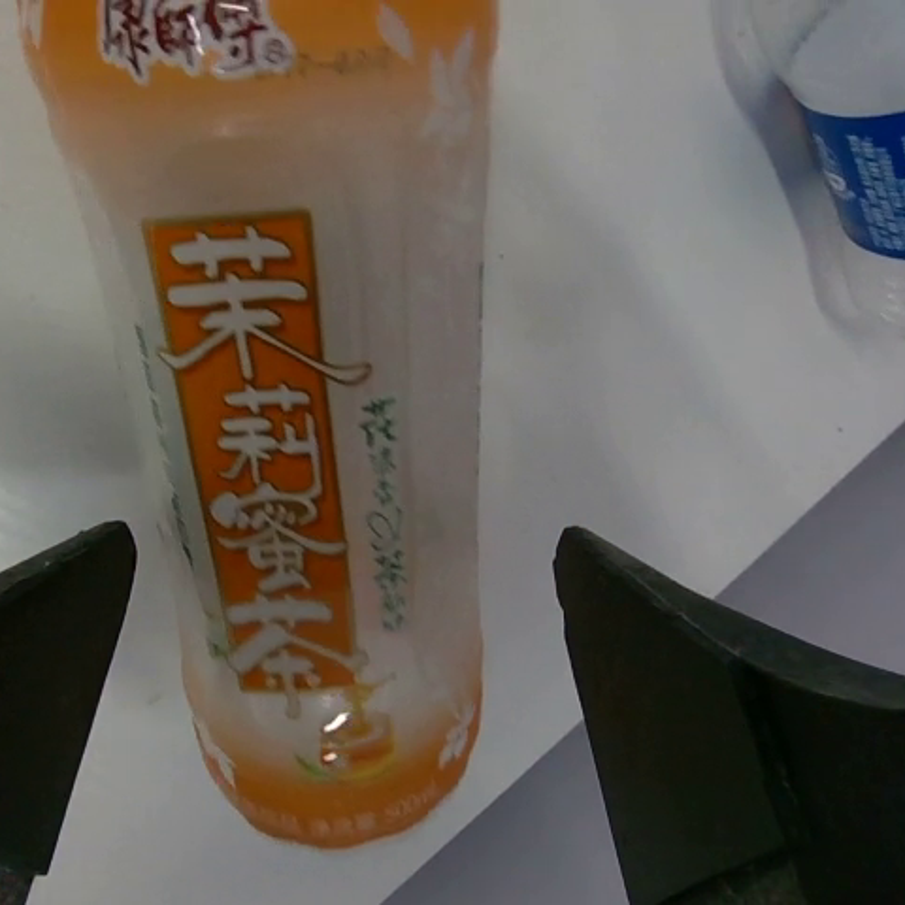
Question: Does the TCP fall short of the blue label at 881,180 after 4 cm along its heading?
A) No B) Yes
Answer: B

Question: Sideways move to line up with the blue label at 881,180, please.
A) 11.1 cm right B) 11.1 cm left
Answer: A

Question: Lateral shift needed to align the end effector with the bottle at 296,434?
Answer: 0.4 cm left

